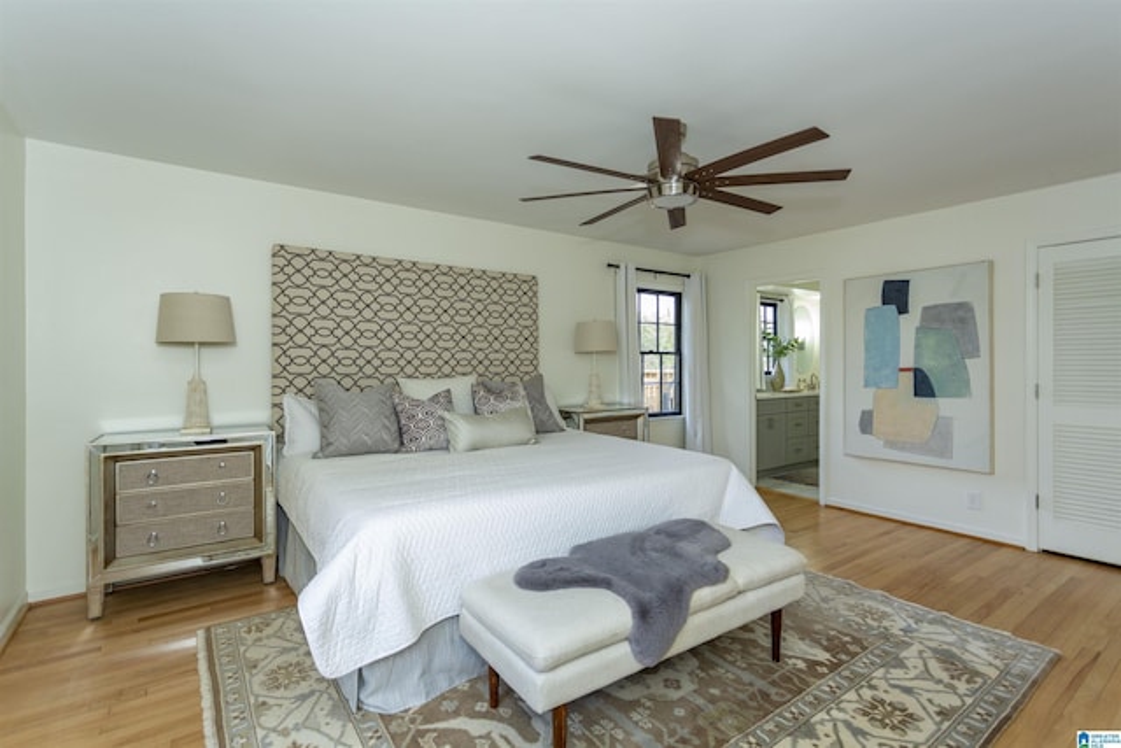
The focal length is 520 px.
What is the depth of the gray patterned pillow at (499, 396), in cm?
363.6
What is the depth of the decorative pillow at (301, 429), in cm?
313.9
